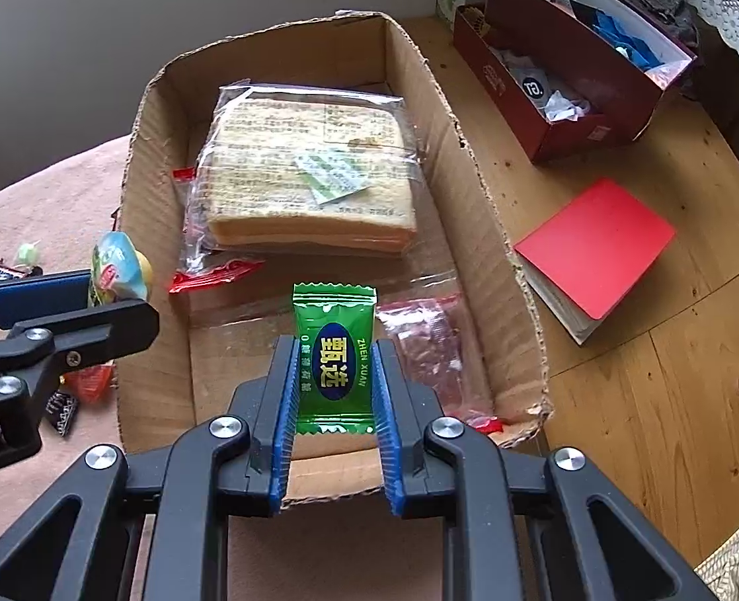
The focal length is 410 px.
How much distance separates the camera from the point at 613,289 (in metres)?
0.423

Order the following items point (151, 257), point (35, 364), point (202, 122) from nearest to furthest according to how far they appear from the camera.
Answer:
point (35, 364) → point (151, 257) → point (202, 122)

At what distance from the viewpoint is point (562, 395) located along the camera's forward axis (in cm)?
44.6

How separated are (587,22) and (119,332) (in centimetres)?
67.9

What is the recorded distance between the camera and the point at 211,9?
0.530 metres

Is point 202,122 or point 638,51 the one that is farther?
point 638,51

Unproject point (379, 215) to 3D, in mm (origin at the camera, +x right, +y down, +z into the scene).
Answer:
(5, -41, 194)

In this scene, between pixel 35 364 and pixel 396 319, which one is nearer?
pixel 35 364

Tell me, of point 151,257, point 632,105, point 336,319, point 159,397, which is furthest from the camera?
point 632,105

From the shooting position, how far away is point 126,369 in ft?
0.510

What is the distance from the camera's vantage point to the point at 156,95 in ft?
0.704

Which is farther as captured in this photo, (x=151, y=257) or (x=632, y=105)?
(x=632, y=105)

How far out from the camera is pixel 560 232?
47.7 centimetres

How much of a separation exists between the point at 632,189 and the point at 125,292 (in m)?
0.665

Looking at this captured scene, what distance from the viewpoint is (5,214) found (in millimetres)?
252

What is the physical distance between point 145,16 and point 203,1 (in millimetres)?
106

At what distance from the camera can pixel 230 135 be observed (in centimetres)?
18.2

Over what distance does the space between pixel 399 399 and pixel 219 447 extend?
4.3 centimetres

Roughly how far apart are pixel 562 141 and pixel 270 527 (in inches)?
22.40

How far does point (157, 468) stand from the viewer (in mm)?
71

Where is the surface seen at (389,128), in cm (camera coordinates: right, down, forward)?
(1.2, -8.9, 19.9)

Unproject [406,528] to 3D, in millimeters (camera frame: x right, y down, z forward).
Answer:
(21, 116, 183)

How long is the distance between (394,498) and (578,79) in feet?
1.984
